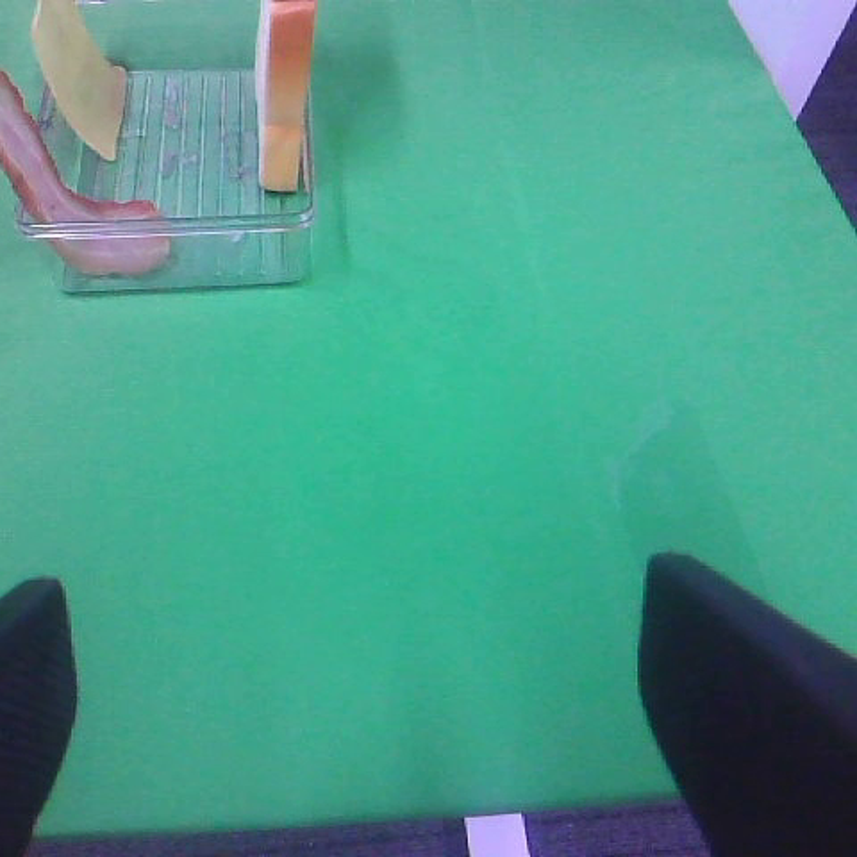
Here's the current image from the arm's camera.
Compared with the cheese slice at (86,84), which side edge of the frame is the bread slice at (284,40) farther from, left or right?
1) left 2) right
1
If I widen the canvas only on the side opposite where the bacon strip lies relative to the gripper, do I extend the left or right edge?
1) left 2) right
2
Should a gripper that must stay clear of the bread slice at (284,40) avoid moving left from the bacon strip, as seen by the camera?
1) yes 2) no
2
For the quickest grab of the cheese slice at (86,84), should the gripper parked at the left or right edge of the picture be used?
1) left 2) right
1
